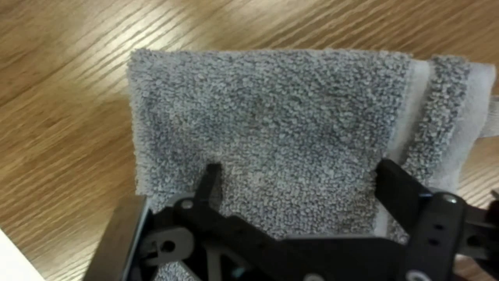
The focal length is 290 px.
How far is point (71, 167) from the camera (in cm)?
17.8
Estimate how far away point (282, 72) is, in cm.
14.9
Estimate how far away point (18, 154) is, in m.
0.18
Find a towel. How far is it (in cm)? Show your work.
Position in the image: (273, 97)
Opposite edges: (132, 136), (470, 149)
Apparent span = √((470 − 132)² + (149 − 136)²) = 338 px
Physical span ≈ 18.5 cm
Depth = focal length × physical span ÷ apparent span = 290 × 18.5 ÷ 338 = 15.9 cm
